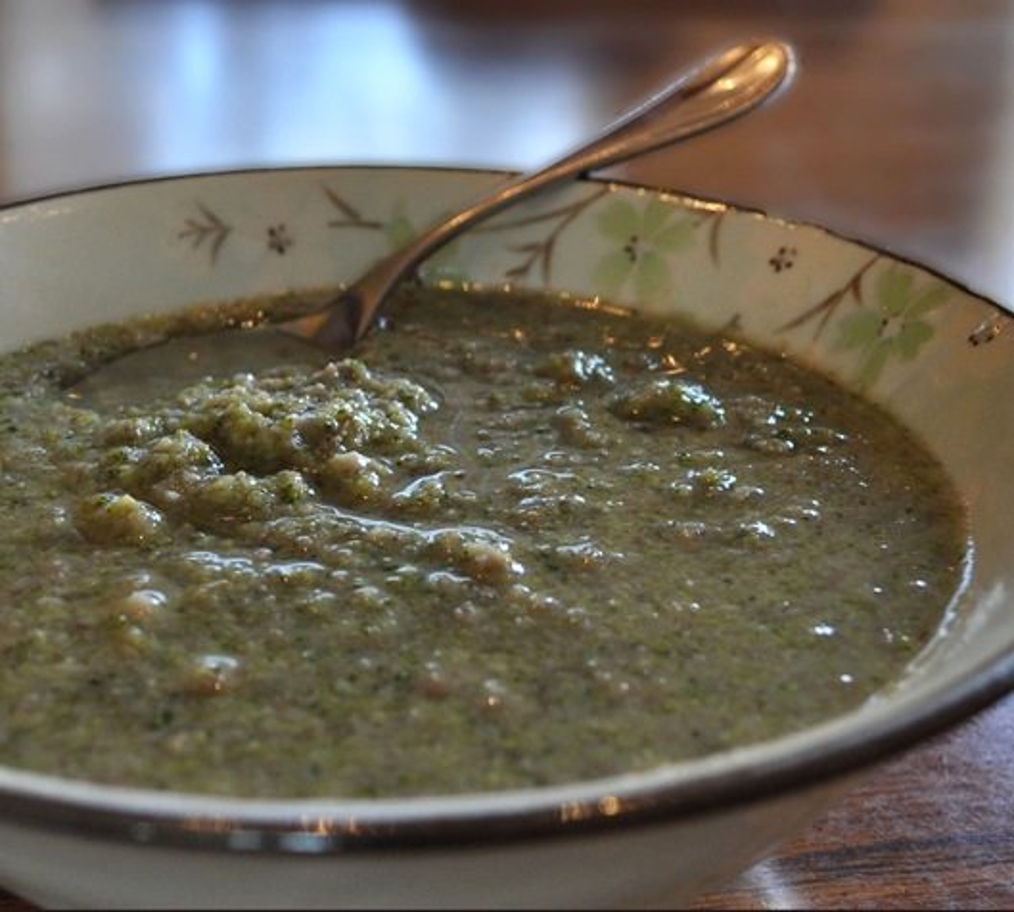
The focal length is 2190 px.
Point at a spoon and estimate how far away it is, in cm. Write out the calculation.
Position in the image: (365, 299)
Edge pixels: (77, 403), (790, 52)
Size in the image = √((790 - 77)² + (403 - 52)²) = 795 px
True size ≈ 15.5 cm
Depth = focal length × true size / size in the image = 2190 × 15.5 / 795 = 42.7 cm
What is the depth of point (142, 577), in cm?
32.5
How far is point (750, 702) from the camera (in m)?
0.30
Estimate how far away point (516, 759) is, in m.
0.29
